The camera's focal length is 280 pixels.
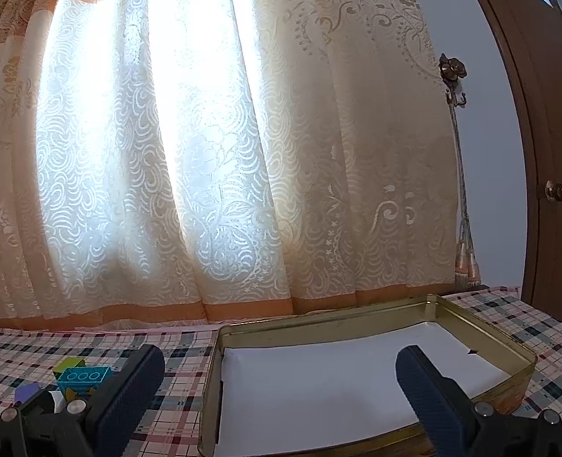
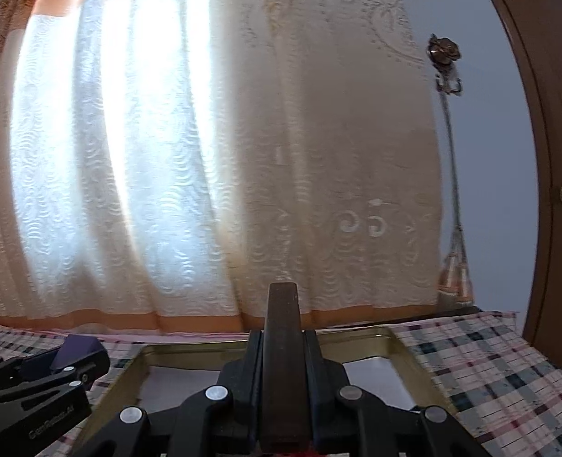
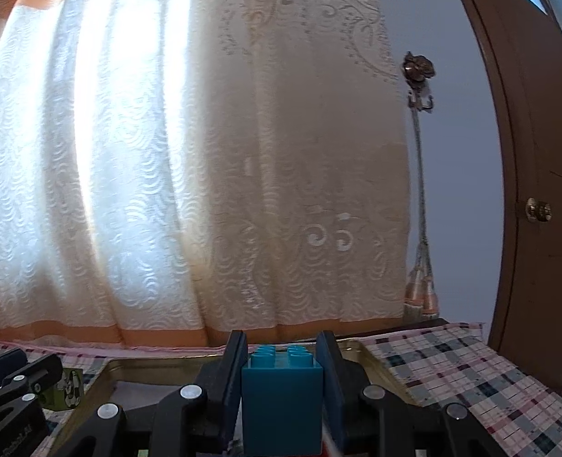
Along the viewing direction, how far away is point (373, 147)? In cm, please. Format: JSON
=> {"value_cm": 36.2}
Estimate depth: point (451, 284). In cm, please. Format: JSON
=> {"value_cm": 48.2}
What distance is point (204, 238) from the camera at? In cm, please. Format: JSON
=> {"value_cm": 37.0}
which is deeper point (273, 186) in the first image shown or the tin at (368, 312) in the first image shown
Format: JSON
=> {"value": "point (273, 186) in the first image shown"}
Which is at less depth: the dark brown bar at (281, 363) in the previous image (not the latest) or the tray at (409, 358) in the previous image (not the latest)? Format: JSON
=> {"value": "dark brown bar"}
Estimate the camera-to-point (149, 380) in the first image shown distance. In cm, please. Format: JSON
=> {"value_cm": 8.3}
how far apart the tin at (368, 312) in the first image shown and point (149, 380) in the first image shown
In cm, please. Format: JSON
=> {"value_cm": 30.1}
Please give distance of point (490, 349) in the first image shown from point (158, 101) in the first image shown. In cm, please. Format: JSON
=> {"value_cm": 54.6}
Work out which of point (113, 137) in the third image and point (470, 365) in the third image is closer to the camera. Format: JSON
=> {"value": "point (470, 365) in the third image"}
